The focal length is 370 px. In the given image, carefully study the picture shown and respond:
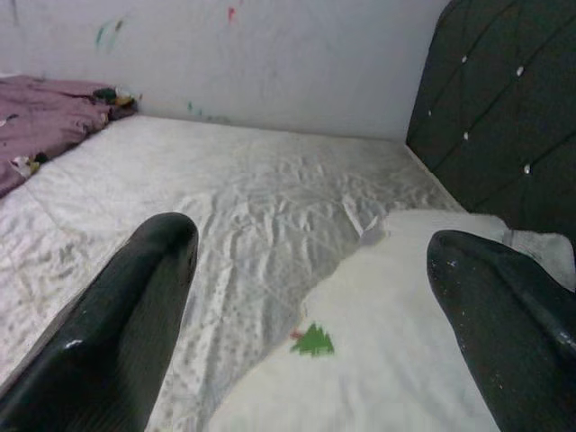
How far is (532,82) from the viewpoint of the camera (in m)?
0.781

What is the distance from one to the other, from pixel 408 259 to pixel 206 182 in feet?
2.111

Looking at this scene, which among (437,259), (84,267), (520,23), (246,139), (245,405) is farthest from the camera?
(246,139)

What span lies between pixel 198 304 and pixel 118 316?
0.553 m

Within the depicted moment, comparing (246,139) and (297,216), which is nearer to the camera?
(297,216)

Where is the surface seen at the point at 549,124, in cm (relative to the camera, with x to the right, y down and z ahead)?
(51.3, -18.0, 72.3)

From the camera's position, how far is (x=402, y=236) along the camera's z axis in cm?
53.3

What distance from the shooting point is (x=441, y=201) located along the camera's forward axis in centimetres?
103.4

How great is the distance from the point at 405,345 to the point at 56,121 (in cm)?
123.0

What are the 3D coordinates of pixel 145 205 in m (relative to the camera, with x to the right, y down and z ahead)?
(-0.332, -0.022, 0.833)

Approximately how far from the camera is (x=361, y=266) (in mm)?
472

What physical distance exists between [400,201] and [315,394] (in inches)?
30.23

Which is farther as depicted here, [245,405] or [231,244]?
[231,244]

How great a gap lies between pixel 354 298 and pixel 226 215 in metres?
0.483

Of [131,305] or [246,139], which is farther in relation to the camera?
[246,139]

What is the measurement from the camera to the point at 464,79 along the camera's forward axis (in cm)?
104.7

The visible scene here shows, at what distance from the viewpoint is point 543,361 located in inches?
2.40

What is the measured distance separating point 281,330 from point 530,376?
52.1cm

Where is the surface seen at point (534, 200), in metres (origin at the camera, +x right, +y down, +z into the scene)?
(0.498, -0.031, 0.747)

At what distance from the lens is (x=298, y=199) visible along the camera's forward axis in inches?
37.27

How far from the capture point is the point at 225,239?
2.462 feet

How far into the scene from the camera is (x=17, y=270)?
23.87 inches

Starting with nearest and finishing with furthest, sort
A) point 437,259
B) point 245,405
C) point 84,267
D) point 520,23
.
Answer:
point 437,259 → point 245,405 → point 84,267 → point 520,23
